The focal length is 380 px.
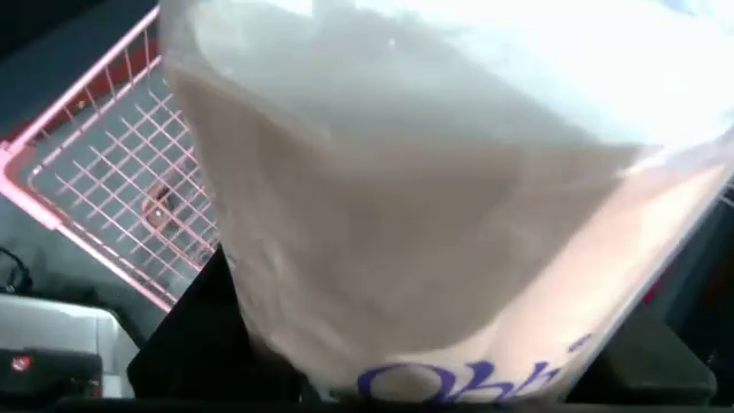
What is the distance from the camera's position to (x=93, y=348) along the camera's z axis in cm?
76.3

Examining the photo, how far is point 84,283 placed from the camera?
0.926 metres

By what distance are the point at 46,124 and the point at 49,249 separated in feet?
2.344

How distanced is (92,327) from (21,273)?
21.9 cm

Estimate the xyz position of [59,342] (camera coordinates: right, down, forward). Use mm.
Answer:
(-592, 259, 739)

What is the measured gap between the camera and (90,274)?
3.053 ft

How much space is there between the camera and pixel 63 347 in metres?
0.743

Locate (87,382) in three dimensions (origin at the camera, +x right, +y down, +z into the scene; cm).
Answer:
(-54.9, 34.6, 75.6)

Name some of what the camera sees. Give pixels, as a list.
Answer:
- pack (435,230)

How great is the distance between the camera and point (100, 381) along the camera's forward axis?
761mm

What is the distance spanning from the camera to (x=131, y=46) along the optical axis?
0.405 meters

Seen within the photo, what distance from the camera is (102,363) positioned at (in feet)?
2.522

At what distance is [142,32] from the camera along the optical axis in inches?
16.14
